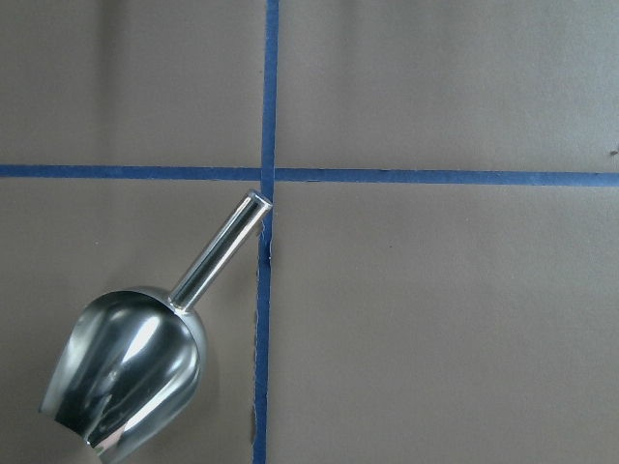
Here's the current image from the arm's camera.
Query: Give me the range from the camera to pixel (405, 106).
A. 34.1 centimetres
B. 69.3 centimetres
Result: A.
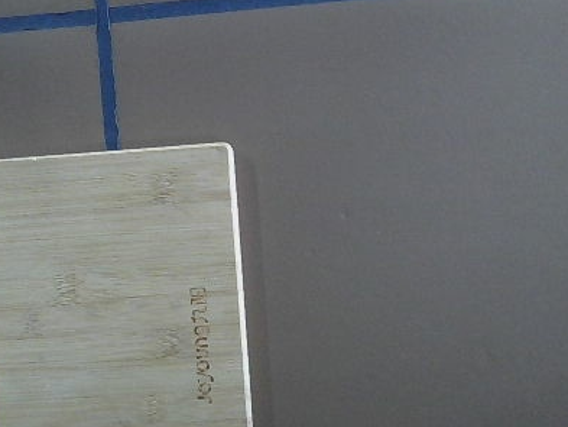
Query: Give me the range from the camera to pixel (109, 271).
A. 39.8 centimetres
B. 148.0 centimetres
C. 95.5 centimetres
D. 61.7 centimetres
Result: A.
